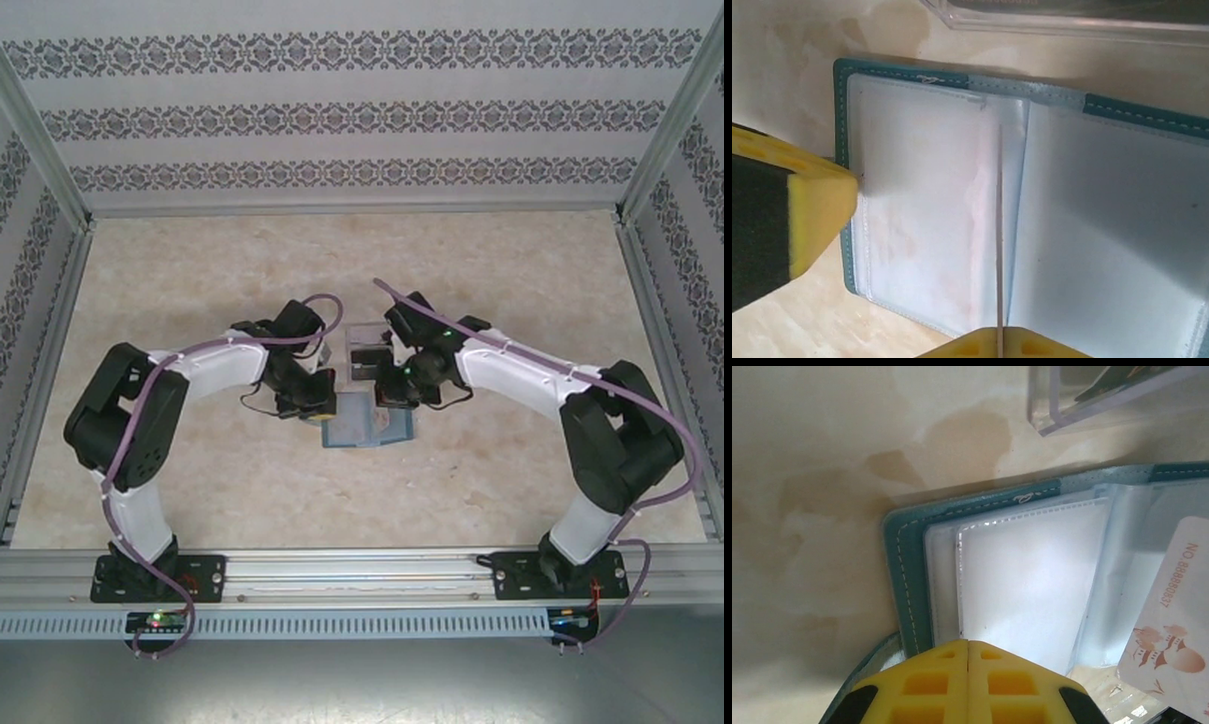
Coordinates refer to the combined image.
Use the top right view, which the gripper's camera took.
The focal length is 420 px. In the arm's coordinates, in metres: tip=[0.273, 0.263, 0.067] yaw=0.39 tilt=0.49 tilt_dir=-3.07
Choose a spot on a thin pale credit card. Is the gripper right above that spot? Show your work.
Thin pale credit card: pixel (999, 251)
Spot straight below the gripper: (1071, 258)
Error right in the image: about -0.023 m
Error up in the image: about 0.000 m
Image right, in the arm's axes = (cos(yaw), sin(yaw)) = (cos(0.39), sin(0.39)) = (0.925, 0.380)
Image up, in the arm's axes = (-sin(yaw), cos(yaw)) = (-0.380, 0.925)
Move = error right * image right + error up * image up = -0.023 * (0.925, 0.380) + 0.000 * (-0.380, 0.925) = (-0.021, -0.009) m
New position = tip + move = (0.273, 0.263) + (-0.021, -0.009) = (0.252, 0.254) m
Length of the move = sqrt((-0.021)^2 + (-0.009)^2) = 0.023 m
Lined up (within 0.02 m)? 0.023 >= 0.02, so no
